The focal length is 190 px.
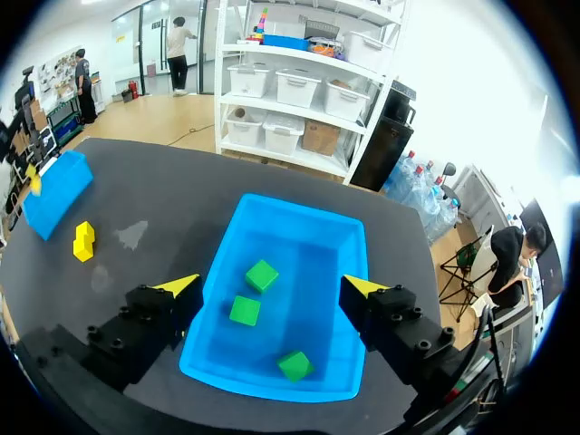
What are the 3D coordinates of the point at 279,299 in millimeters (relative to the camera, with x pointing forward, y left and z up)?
(234, -1, -115)

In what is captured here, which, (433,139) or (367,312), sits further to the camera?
(433,139)

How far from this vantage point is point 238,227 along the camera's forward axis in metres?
0.236

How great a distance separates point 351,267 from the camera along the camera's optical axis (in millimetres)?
231

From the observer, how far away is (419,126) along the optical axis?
129.5cm

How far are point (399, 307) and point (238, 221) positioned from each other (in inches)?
7.73

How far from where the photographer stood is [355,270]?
0.704ft

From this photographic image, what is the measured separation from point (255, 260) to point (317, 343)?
0.474 ft

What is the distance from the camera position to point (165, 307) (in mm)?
58

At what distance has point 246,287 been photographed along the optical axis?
23.7cm

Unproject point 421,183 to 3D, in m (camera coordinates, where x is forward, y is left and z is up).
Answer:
(1.117, -1.055, 0.209)

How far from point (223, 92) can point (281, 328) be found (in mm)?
3230

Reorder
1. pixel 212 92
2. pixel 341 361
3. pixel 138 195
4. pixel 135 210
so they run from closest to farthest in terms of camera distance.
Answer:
pixel 341 361 < pixel 135 210 < pixel 138 195 < pixel 212 92

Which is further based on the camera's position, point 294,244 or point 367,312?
point 294,244

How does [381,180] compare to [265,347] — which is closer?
[265,347]

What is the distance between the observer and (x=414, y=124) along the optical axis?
4.274 feet

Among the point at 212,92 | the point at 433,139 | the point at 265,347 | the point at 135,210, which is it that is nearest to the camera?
the point at 265,347

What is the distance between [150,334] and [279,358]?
0.200 meters

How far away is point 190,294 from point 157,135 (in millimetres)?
2285

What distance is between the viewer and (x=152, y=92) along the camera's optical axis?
8.625 feet

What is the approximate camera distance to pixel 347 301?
0.095 m

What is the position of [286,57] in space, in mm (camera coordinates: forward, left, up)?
(1209, -66, 1282)

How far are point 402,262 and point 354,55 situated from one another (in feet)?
3.835
